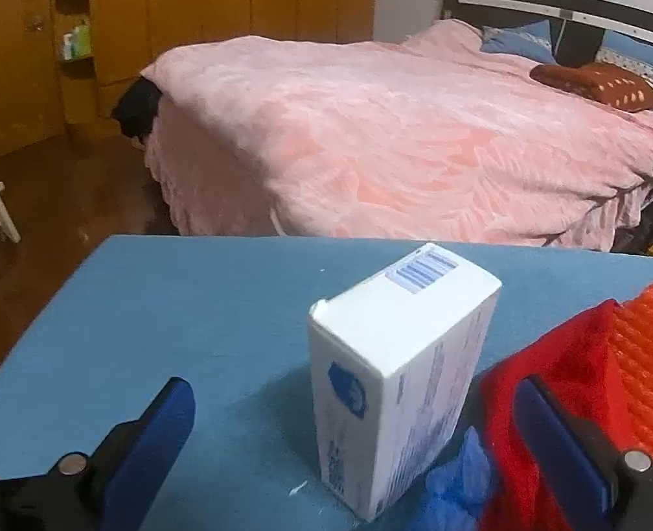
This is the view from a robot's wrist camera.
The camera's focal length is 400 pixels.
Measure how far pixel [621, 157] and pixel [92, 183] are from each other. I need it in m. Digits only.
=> 2.186
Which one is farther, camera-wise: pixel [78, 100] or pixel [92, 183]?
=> pixel [78, 100]
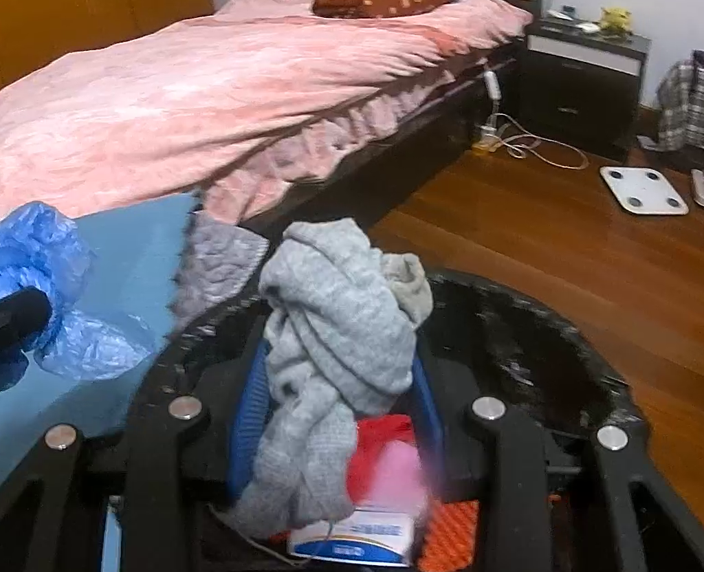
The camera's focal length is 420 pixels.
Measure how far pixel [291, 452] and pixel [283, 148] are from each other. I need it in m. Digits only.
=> 0.880
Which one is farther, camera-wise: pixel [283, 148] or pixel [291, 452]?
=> pixel [283, 148]
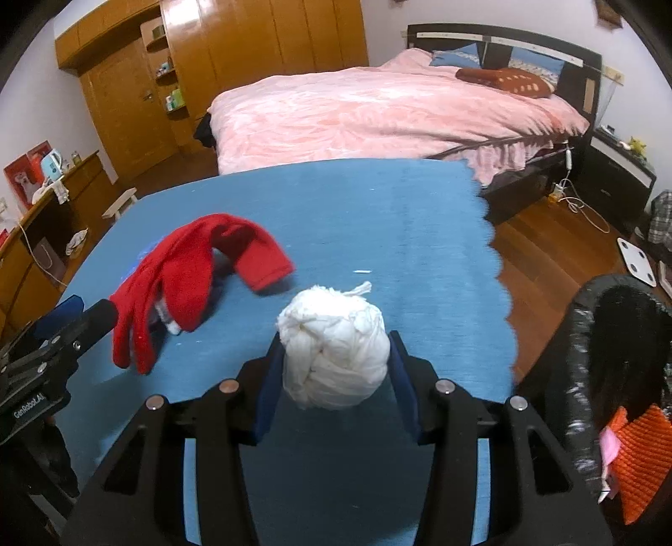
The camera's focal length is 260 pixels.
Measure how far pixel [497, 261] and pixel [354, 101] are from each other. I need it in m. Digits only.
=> 0.529
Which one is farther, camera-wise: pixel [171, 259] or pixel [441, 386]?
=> pixel [171, 259]
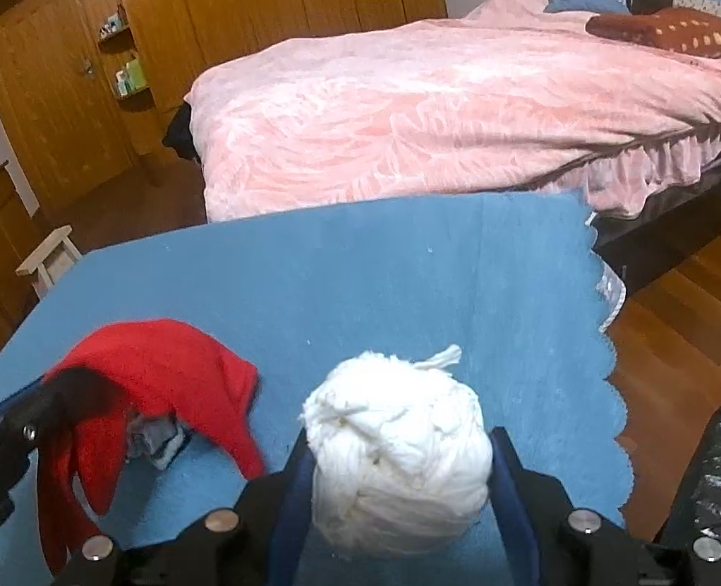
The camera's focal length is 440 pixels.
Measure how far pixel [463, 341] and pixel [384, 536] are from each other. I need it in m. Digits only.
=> 0.158
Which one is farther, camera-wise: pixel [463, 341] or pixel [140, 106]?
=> pixel [140, 106]
